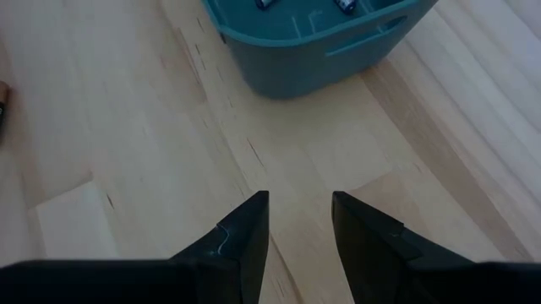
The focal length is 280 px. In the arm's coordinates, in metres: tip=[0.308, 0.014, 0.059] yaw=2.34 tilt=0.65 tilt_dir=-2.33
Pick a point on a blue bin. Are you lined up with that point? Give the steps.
Blue bin: at (301, 45)
Where the gripper would land, going straight down: (293, 213)
Error right in the image ≈ 0.002 m
Error up in the image ≈ 0.069 m
Image right, in the arm's axes = (cos(yaw), sin(yaw)) = (cos(2.34), sin(2.34)) = (-0.696, 0.718)
Image up, in the arm's axes = (-sin(yaw), cos(yaw)) = (-0.718, -0.696)
Move = error right × image right + error up × image up = 0.002 × (-0.696, 0.718) + 0.069 × (-0.718, -0.696) = (-0.051, -0.047) m
Target = tip + move = (0.308, 0.014) + (-0.051, -0.047) = (0.257, -0.033) m
Length of the move = √((-0.051)² + (-0.047)²) = 0.069 m
Lined up (within 0.02 m)? 0.069 ≥ 0.02, so no
